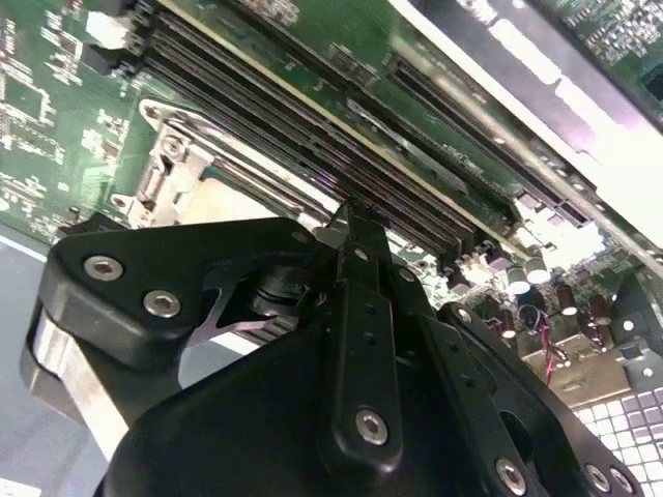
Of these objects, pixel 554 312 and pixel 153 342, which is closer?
pixel 153 342

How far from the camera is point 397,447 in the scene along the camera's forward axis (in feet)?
0.202

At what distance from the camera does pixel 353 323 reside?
84mm

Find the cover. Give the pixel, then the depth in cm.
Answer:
(167, 145), 15.4 cm

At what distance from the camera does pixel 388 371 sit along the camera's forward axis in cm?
7.5

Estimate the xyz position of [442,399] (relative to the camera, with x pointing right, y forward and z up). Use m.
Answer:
(0.022, 0.078, -0.029)

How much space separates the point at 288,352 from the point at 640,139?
6.7 centimetres

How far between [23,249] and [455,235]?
21.6cm

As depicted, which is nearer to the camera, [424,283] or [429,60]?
[429,60]

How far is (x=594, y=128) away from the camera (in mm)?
60

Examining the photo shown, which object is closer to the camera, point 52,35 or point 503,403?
point 503,403

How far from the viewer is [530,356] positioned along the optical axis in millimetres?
193

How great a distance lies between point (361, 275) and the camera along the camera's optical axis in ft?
0.354

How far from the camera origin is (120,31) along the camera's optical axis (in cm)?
11.5

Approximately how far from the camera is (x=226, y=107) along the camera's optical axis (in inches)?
5.60

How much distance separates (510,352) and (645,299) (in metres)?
0.097

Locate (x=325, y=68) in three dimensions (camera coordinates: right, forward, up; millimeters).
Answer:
(-1, 128, 56)

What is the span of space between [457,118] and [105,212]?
0.534ft
